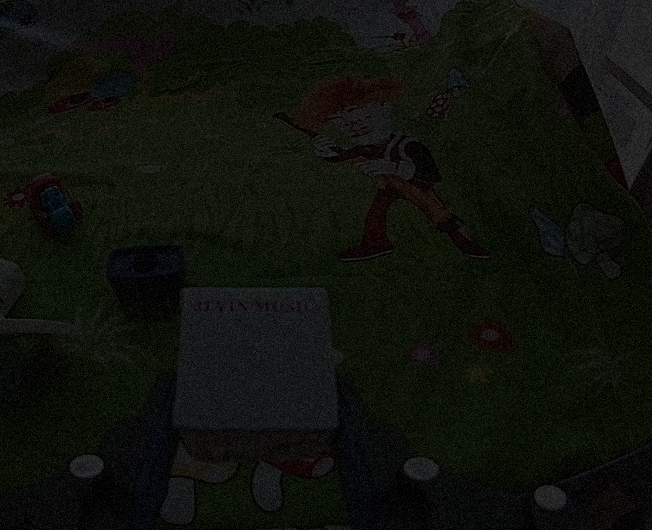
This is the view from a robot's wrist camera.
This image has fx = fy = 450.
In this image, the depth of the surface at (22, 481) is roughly 18.0 cm.
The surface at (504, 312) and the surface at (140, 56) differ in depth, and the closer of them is the surface at (504, 312).
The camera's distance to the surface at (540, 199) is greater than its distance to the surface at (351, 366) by 8.9 cm.
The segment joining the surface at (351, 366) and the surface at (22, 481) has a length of 20.2 cm.
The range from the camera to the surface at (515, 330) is 28.1 cm.
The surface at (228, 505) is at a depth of 19.4 cm.
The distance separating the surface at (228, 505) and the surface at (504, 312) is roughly 21.3 cm.
